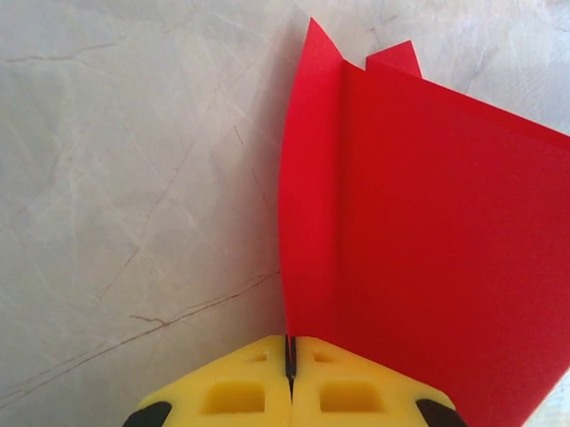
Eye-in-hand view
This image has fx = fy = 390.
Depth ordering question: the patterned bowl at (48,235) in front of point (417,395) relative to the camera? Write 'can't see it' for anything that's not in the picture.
can't see it

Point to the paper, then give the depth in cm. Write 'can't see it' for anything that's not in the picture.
(443,260), 10.1 cm

